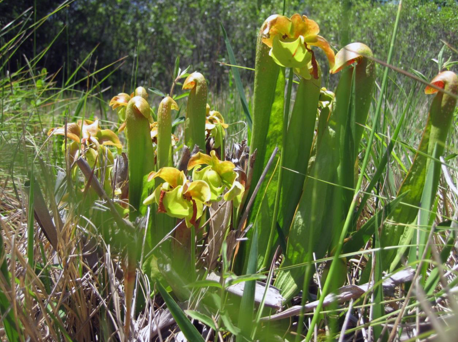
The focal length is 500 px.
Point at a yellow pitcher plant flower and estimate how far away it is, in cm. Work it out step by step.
Position in the image: (295, 42)
Edges: (266, 19), (332, 67)
Size in the image = √((332 - 266)² + (67 - 19)²) = 82 px
Real size ≈ 5.4 cm
Depth = focal length × real size / size in the image = 500 × 5.4 / 82 = 32.9 cm
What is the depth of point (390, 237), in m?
0.358
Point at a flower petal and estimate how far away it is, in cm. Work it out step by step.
Position in the image: (290, 52)
Edges: (271, 48), (311, 57)
Size in the image = √((311 - 271)² + (57 - 48)²) = 41 px
Real size ≈ 2.6 cm
Depth = focal length × real size / size in the image = 500 × 2.6 / 41 = 31.7 cm
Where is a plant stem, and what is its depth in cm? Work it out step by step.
Position in the image: (280, 169)
Edges: (264, 267), (291, 67)
Size in the image = √((291 - 264)² + (267 - 67)²) = 202 px
Real size ≈ 14.1 cm
Depth = focal length × real size / size in the image = 500 × 14.1 / 202 = 34.9 cm
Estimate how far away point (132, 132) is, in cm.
38.7
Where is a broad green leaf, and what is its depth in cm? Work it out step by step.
Position in the image: (328, 171)
Edges: (288, 297), (367, 48)
Size in the image = √((367 - 288)² + (297 - 48)²) = 261 px
Real size ≈ 18.6 cm
Depth = focal length × real size / size in the image = 500 × 18.6 / 261 = 35.6 cm
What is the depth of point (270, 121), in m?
0.393
